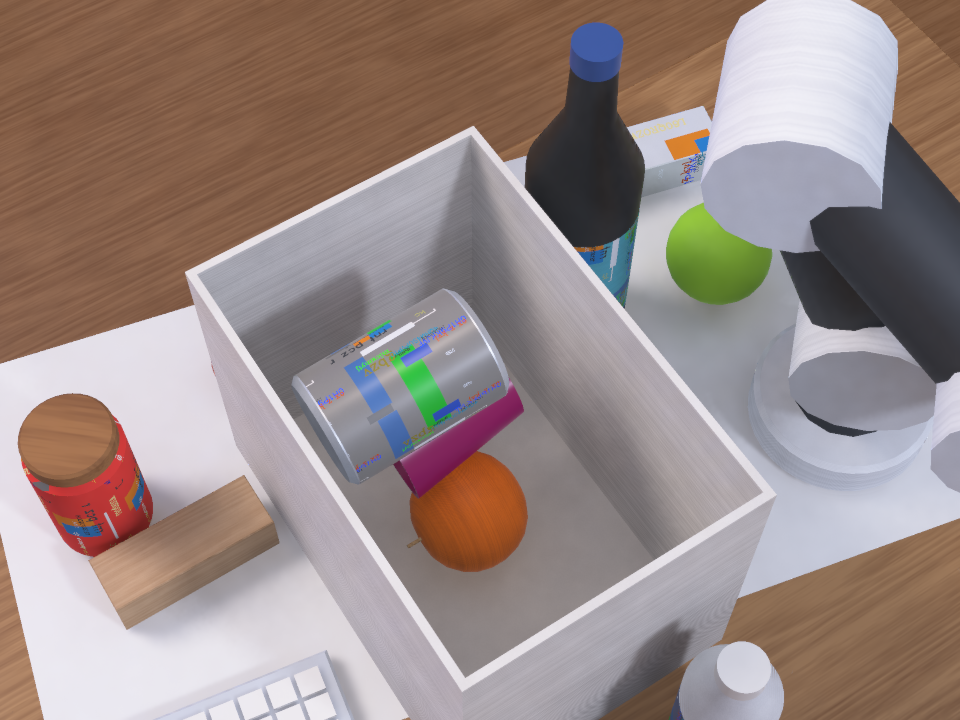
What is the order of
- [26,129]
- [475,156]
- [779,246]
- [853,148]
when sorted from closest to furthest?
[853,148], [779,246], [475,156], [26,129]

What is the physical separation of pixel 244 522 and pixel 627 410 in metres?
0.268

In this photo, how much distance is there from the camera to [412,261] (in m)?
1.027

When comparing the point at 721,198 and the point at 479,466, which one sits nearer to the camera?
the point at 721,198

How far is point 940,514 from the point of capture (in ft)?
3.488

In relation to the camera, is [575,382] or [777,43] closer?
[777,43]

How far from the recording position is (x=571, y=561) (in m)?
1.042

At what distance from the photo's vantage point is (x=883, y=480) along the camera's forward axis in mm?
1064

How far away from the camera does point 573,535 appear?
1.052m

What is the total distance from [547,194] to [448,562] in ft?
0.802

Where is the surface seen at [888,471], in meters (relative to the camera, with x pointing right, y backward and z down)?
(0.278, -1.053, 0.076)

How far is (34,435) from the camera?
958mm

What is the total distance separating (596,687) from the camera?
3.029 ft

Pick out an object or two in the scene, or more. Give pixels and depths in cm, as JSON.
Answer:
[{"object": "can", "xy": [401, 385], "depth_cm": 87.5}, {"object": "block", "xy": [185, 551], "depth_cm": 101.1}]

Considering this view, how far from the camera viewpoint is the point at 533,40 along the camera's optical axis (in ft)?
7.008

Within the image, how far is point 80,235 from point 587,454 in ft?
3.627

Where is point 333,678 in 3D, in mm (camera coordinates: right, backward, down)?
(-94, -990, 204)

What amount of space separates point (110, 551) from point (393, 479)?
0.645 ft
